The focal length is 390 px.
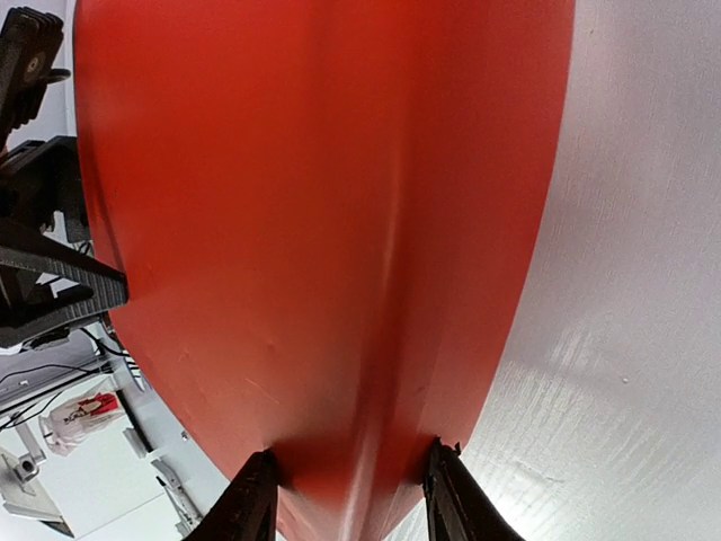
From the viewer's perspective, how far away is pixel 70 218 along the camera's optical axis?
192 mm

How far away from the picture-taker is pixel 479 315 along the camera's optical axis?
0.267 feet

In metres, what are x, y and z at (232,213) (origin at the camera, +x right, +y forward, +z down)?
(-0.026, 0.081, -0.013)

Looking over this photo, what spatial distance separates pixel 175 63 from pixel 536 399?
0.135 meters

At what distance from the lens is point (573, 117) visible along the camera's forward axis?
0.072m

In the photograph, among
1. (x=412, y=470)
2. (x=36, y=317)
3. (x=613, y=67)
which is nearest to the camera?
(x=613, y=67)

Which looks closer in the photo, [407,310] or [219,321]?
[407,310]

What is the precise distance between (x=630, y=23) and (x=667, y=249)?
5.0 centimetres

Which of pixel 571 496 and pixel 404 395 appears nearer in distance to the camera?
pixel 404 395

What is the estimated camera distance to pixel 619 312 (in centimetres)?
7.8

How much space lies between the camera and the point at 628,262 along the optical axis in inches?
2.88

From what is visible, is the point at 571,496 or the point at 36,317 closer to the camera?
the point at 571,496

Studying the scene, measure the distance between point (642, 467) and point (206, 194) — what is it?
0.140 meters

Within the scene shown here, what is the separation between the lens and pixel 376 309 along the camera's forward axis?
6.2 cm

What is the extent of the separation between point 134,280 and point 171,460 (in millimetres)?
593

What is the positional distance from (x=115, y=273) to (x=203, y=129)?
0.305 feet

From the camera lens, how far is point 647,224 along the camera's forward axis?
2.67 inches

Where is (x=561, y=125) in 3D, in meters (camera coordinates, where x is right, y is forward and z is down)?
(0.047, 0.075, -0.033)

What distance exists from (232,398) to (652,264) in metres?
0.117

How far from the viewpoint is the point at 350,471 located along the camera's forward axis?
0.078 meters

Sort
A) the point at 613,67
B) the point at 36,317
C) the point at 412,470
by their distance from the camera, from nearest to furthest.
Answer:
the point at 613,67 < the point at 412,470 < the point at 36,317

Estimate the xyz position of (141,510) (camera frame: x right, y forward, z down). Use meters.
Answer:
(-0.912, 1.284, 1.032)

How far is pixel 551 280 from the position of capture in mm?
88
